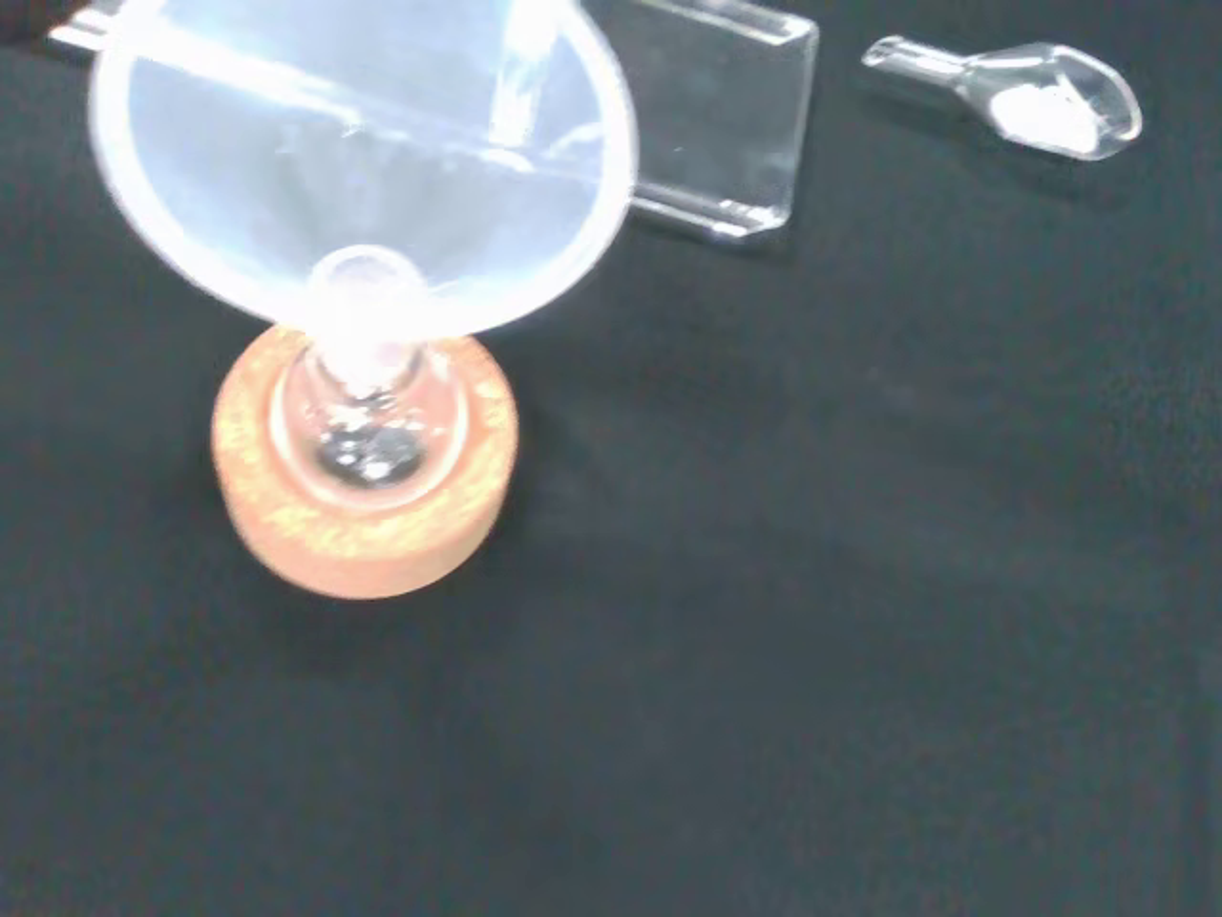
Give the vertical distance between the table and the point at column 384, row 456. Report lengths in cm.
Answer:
About 3.6 cm.
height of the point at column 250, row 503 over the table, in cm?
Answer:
About 2.7 cm.
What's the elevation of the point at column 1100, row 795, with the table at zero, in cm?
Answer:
About 0.0 cm.
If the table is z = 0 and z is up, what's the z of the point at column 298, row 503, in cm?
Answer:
About 2.8 cm.
